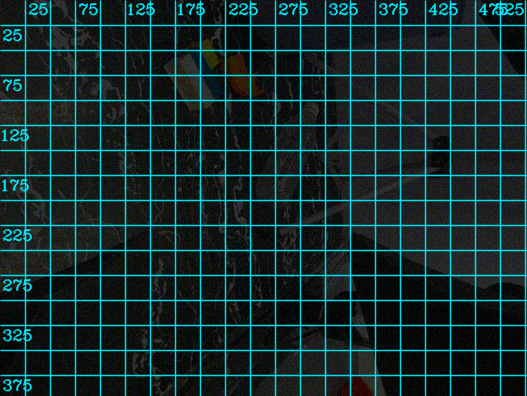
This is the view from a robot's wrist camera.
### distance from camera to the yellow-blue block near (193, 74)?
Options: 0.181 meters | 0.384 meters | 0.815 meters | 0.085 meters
0.384 meters

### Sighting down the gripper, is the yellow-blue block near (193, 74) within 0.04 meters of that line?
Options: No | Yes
No

